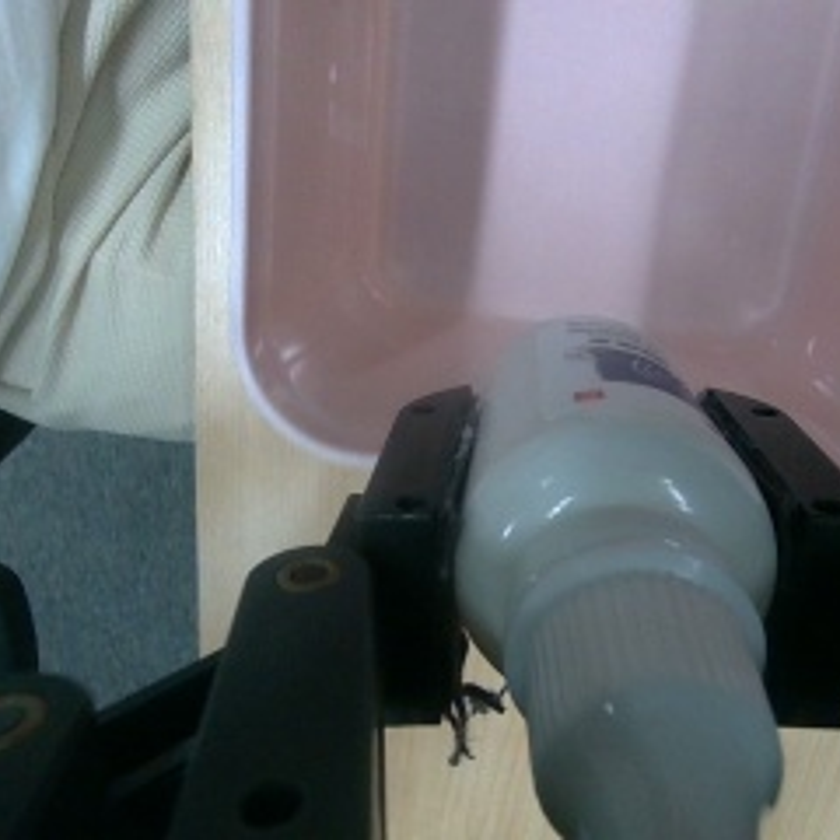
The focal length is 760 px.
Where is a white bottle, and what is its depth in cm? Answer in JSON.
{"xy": [617, 537], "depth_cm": 6.8}
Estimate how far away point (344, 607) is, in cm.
6.7
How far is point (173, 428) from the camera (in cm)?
33.3
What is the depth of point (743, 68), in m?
0.24
